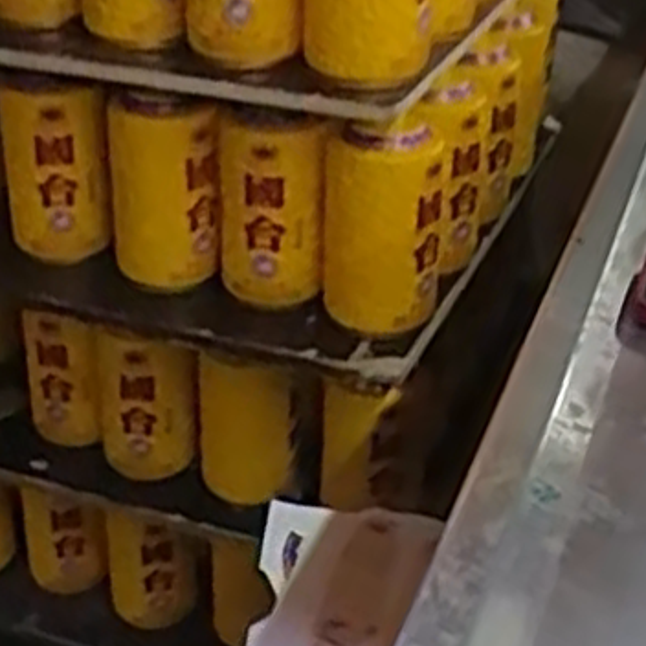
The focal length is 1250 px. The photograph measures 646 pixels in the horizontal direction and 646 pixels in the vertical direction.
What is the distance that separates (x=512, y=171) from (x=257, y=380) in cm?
31.0

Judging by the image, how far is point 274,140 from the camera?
925 mm

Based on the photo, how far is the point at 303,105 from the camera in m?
0.897

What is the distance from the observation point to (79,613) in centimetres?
125.7

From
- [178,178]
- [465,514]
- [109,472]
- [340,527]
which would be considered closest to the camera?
[465,514]

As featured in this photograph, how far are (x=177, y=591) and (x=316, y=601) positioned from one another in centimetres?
43.5

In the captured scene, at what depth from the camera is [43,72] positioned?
98.2 centimetres

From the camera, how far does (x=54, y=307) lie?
1048 mm

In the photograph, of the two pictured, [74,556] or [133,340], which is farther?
[74,556]

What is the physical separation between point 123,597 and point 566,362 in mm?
755

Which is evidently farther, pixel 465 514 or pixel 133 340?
pixel 133 340

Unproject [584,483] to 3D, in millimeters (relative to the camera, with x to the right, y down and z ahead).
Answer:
(110, 68, 525)

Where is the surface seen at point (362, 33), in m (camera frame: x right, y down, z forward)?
(0.026, -0.191, 0.842)

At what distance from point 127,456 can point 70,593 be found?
8.30 inches

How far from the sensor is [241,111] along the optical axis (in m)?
0.924

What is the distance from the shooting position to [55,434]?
46.26 inches

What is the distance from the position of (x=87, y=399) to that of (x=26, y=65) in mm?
312

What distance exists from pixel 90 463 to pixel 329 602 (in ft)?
1.429

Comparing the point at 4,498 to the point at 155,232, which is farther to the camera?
the point at 4,498

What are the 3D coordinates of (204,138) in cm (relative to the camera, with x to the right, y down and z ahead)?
(-9.0, -14.0, 96.1)

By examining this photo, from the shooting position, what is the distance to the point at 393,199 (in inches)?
35.74

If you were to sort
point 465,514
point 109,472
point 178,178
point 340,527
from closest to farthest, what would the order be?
point 465,514, point 340,527, point 178,178, point 109,472

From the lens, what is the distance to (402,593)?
82.4cm
